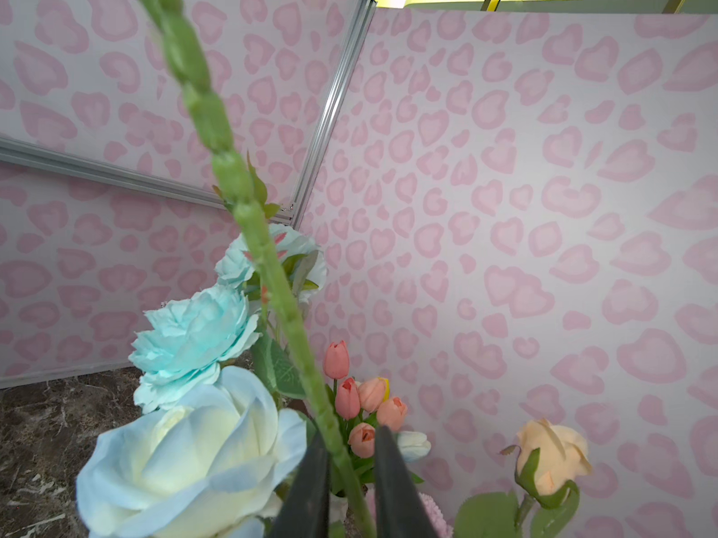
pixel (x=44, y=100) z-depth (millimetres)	465
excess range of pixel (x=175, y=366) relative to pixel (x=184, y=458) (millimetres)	35
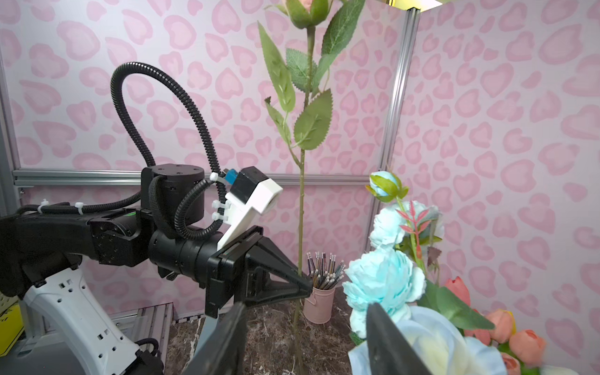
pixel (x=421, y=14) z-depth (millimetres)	756
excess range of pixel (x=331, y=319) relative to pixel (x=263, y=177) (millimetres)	507
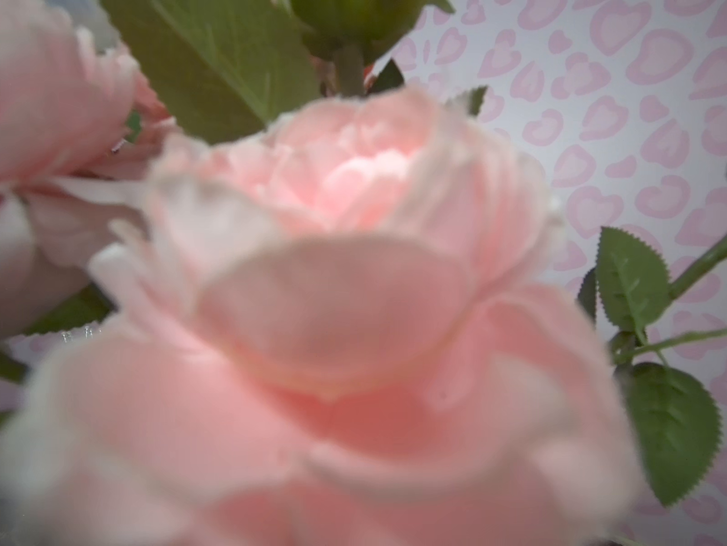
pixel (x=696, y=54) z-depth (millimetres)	429
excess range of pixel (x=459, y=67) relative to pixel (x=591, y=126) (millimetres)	95
